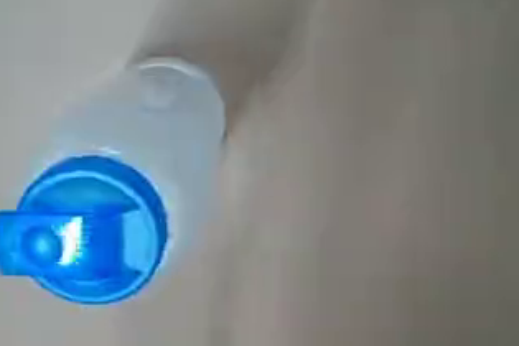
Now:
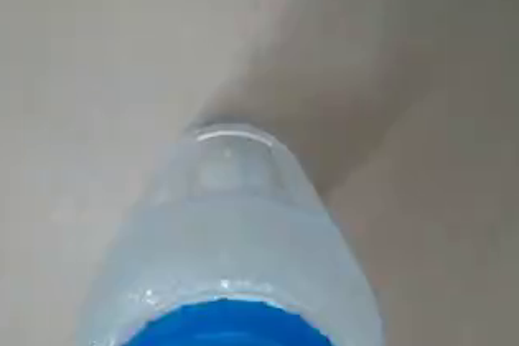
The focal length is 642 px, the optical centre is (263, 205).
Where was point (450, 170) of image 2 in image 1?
[380, 76]
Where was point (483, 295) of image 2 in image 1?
[412, 176]
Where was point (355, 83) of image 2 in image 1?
[298, 8]
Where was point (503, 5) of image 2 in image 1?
out of view
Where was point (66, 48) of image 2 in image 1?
out of view
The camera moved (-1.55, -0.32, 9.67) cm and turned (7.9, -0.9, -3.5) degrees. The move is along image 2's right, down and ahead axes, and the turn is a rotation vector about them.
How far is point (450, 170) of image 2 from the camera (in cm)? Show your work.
Same point in image 1: (380, 76)
Lens distortion: small
Without the rotation = (380, 76) rotated by (-7.9, 0.9, 3.5) degrees = (393, 173)
Disparity in x = 393 − 450 = -57 px
Pixels from centre = 393 − 263 = 130 px
Depth = (focal length × move right − pixels from centre × move ahead) ÷ disparity = (642 × (-1.55) − 130 × 9.67) ÷ (-57) = (-995.1 − 1257.1) ÷ (-57) = -2252.2 ÷ (-57) = 39.5 cm
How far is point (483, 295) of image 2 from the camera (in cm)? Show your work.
Same point in image 1: (412, 176)
Lens distortion: small
Without the rotation = (412, 176) rotated by (-7.9, 0.9, 3.5) degrees = (422, 274)
Disparity in x = 422 − 483 = -61 px
Pixels from centre = 422 − 263 = 159 px
Depth = (focal length × move right − pixels from centre × move ahead) ÷ disparity = (642 × (-1.55) − 159 × 9.67) ÷ (-61) = (-995.1 − 1537.53) ÷ (-61) = -2532.63 ÷ (-61) = 41.5 cm
